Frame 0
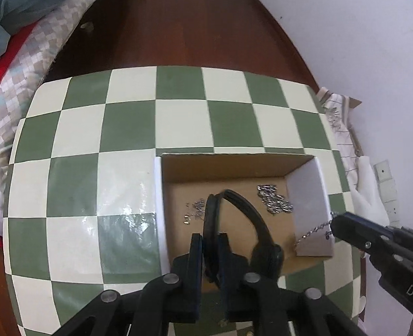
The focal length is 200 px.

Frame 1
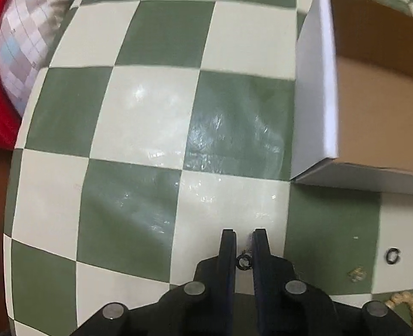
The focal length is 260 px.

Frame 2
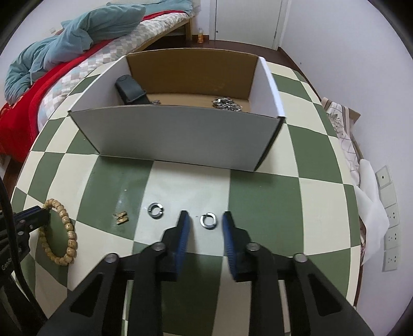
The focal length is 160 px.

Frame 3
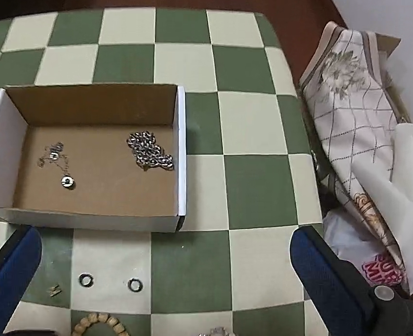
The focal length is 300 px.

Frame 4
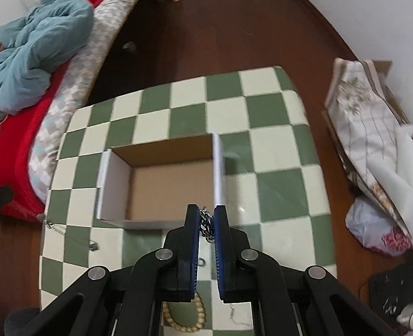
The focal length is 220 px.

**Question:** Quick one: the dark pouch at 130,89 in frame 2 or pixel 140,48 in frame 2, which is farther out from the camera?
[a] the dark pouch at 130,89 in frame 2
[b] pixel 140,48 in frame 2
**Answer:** b

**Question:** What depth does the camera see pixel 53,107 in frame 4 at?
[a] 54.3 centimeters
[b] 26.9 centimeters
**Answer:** a

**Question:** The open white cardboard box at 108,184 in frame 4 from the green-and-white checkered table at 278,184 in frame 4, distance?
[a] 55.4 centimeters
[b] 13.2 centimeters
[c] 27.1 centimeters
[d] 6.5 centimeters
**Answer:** c

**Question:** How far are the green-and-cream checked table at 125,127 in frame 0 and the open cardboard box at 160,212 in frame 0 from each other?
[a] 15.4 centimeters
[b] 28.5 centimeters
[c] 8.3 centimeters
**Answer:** a

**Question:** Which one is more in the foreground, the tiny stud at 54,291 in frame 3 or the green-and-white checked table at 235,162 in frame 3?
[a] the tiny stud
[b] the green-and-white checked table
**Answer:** a

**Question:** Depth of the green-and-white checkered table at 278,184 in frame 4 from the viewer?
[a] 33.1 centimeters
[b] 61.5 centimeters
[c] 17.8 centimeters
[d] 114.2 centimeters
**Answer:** a

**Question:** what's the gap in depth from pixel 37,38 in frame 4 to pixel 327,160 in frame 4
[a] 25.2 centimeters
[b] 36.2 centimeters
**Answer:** b

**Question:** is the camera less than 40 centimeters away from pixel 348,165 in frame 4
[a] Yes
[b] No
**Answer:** b

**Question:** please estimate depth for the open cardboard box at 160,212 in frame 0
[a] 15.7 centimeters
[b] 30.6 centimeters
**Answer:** a

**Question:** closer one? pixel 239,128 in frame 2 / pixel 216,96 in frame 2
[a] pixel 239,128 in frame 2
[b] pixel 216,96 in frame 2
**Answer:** a

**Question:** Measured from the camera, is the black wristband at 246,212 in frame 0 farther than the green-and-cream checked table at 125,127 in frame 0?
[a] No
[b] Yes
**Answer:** a

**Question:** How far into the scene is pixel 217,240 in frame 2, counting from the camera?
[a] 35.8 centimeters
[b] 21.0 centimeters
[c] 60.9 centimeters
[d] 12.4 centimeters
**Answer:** d

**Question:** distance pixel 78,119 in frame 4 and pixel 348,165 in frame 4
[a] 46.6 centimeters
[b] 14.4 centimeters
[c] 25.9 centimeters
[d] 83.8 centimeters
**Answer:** d

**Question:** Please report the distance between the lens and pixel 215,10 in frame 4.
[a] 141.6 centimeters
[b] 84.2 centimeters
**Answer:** a

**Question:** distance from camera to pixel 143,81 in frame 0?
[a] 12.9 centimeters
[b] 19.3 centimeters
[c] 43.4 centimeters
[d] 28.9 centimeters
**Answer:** d

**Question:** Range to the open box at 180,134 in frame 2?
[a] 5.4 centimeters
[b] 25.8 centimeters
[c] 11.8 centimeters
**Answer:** c

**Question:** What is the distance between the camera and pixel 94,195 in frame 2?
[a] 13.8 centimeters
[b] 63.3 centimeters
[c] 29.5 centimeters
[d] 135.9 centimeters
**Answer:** a

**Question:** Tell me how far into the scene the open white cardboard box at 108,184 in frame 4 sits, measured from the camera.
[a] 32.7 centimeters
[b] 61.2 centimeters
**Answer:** a

